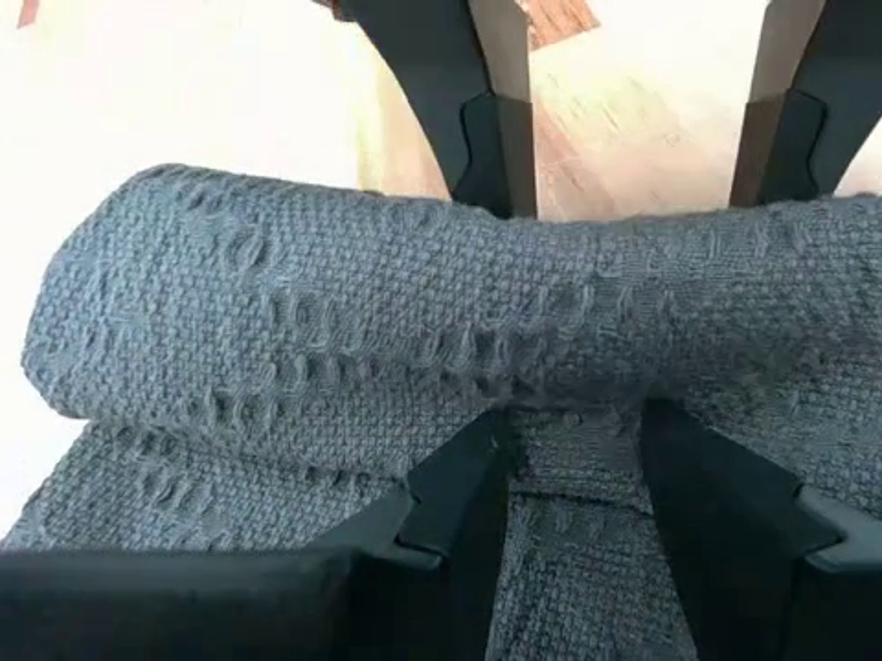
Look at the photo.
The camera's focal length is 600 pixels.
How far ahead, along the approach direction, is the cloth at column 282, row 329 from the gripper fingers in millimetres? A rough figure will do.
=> approx. 13 mm
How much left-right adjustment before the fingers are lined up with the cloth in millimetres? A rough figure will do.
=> 59 mm left
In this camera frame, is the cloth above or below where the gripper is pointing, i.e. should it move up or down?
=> up
